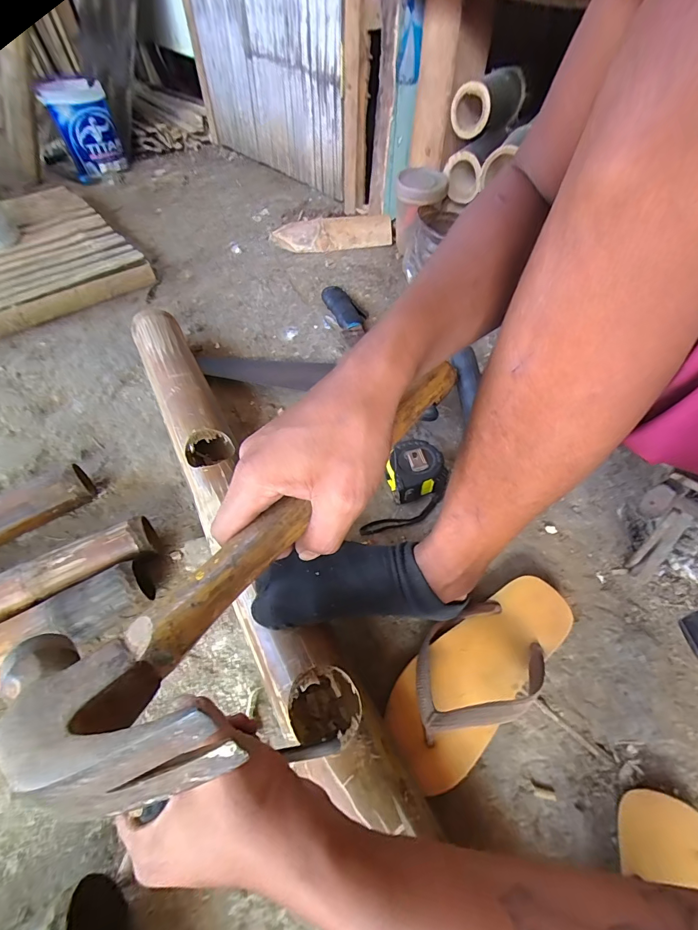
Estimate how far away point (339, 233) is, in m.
0.870
